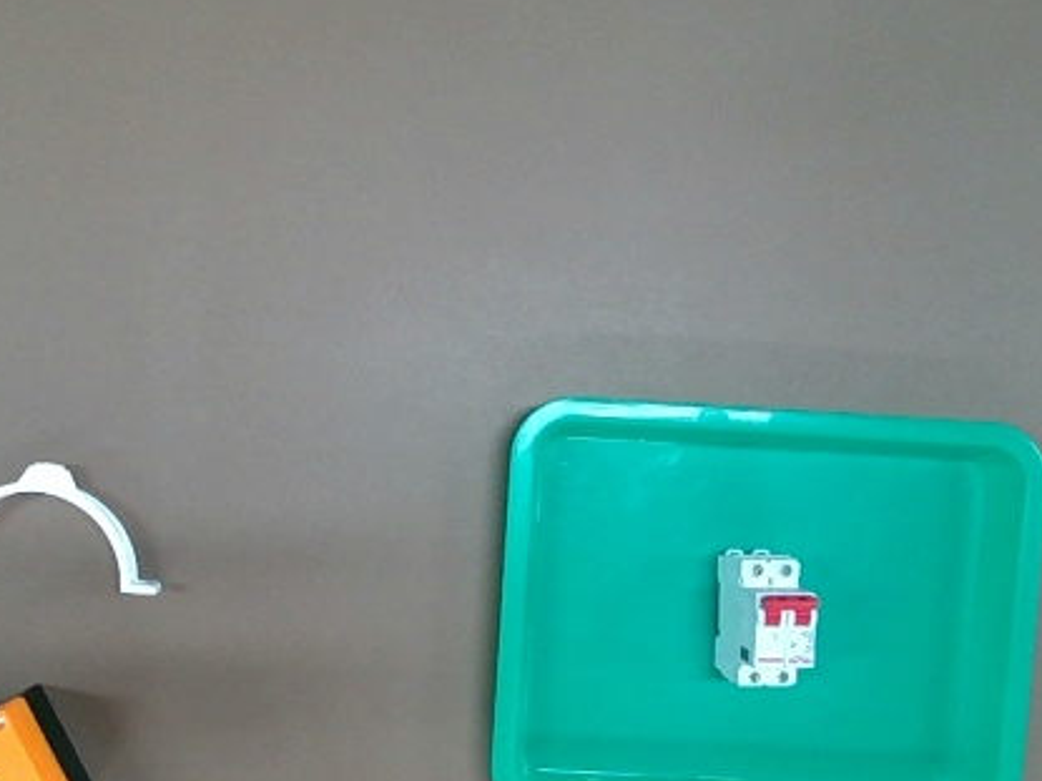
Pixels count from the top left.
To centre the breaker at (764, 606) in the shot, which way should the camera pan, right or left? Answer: Right
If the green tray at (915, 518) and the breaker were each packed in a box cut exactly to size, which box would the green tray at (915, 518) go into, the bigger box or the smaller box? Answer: The bigger box
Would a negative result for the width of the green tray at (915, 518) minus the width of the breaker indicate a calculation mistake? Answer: Yes
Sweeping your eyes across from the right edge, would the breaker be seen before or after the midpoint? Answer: Before
